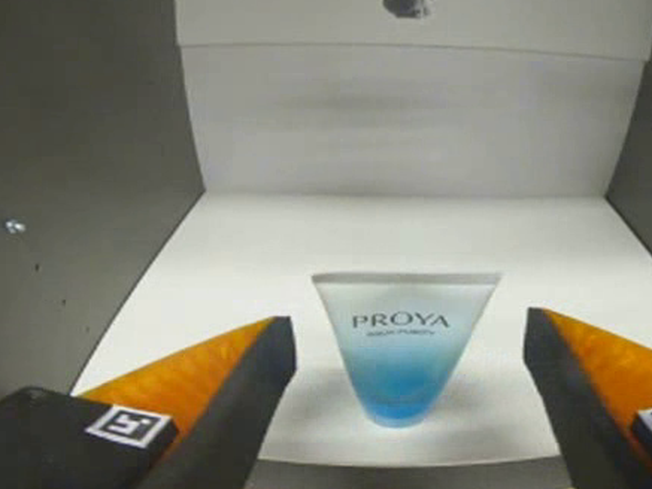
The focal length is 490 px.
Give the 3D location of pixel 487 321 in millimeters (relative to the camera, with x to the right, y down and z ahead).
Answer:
(97, 57, 288)

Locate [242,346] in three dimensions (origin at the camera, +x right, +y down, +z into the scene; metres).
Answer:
(-0.025, 0.035, 0.140)

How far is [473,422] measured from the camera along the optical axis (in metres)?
0.228

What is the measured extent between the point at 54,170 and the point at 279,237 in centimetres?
18.1

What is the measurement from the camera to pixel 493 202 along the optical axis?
0.400m

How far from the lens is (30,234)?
215 millimetres

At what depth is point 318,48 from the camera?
0.337 metres

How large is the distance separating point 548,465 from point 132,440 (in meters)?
0.208

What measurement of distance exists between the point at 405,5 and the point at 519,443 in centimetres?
33.0

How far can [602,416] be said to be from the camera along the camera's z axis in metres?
0.087

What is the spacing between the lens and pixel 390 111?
0.364 metres

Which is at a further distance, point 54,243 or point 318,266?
point 318,266

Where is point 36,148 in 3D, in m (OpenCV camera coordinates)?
(-0.149, -0.047, 0.212)

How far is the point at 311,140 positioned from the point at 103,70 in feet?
0.600

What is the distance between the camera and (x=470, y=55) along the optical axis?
325mm

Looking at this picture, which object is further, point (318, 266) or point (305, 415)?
point (318, 266)

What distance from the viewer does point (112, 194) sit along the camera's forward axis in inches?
11.33

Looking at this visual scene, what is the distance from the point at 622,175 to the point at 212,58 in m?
0.358

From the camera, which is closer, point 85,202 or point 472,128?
point 85,202

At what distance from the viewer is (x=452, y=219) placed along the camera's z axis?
0.380 meters

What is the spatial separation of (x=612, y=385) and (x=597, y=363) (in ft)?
0.039
